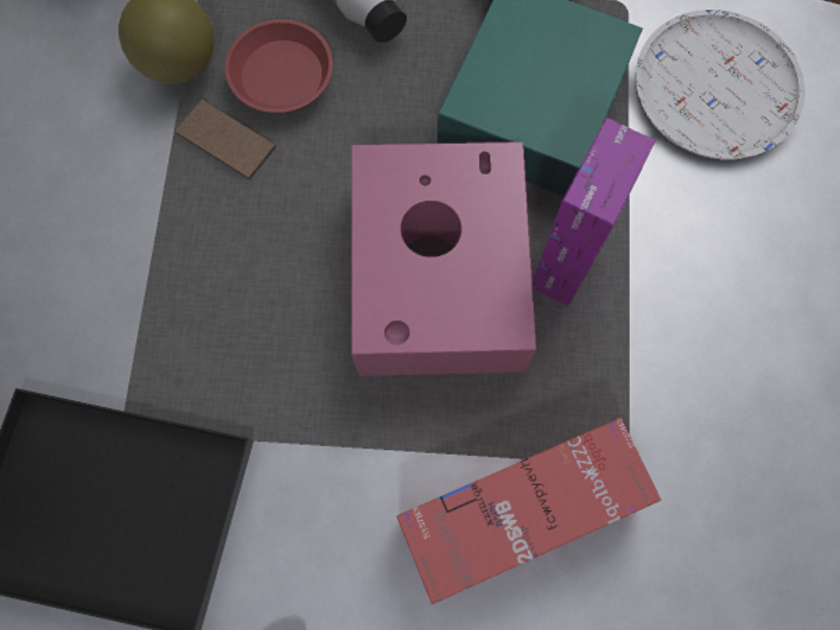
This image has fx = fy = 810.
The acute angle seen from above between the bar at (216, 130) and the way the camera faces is 55°.
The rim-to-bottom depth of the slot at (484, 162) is 13 millimetres.
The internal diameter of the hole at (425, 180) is 8 millimetres.
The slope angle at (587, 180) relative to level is 0°.
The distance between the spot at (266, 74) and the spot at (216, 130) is 60 millimetres.
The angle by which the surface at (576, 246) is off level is 90°.
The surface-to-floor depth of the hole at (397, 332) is 9 millimetres.
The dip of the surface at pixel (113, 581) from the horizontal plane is 0°.
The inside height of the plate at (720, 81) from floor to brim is 7 millimetres.
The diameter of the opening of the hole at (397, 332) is 16 millimetres.
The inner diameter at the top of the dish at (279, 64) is 75 millimetres.
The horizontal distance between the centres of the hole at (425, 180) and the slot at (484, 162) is 42 millimetres.
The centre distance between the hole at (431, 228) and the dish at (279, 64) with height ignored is 190 millimetres.
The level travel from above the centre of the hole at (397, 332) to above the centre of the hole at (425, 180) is 106 millimetres.
